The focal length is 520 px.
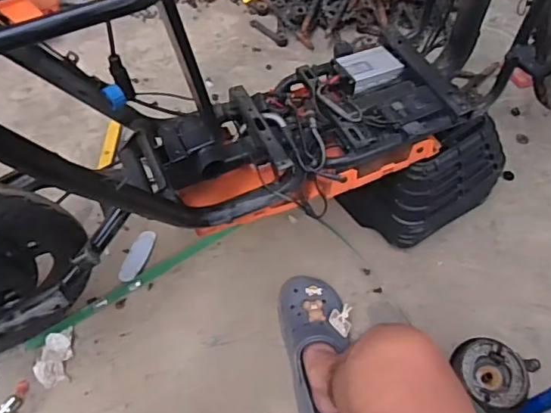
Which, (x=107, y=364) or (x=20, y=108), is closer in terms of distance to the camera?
(x=107, y=364)

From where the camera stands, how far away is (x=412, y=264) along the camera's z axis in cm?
99.6

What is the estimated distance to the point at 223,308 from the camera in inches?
37.24

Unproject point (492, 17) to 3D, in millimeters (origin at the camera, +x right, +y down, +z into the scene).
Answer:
(591, -516, 1408)

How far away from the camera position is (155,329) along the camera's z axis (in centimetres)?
92.9

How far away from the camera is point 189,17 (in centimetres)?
139.6

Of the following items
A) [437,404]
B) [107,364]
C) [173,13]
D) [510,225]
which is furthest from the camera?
[510,225]

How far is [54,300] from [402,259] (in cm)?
61.5

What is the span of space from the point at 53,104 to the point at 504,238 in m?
1.035

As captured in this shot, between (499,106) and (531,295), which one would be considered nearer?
(531,295)

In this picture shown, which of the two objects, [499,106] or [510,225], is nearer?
[510,225]

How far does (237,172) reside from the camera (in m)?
0.826

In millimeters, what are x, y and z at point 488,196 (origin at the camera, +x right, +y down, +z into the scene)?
(448, -22, 1084)

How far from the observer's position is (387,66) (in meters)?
0.877

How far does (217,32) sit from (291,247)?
665mm

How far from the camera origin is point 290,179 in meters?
0.763

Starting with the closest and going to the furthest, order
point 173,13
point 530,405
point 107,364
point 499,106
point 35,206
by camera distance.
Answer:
point 173,13
point 35,206
point 530,405
point 107,364
point 499,106

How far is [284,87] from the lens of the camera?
88.9 centimetres

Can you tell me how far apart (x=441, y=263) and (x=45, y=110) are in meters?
0.948

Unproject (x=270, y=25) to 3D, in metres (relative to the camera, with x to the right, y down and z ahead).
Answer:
(-0.012, -0.470, 1.355)

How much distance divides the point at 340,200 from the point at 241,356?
0.341m

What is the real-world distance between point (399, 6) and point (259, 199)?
33.87 inches

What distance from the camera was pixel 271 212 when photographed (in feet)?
2.604
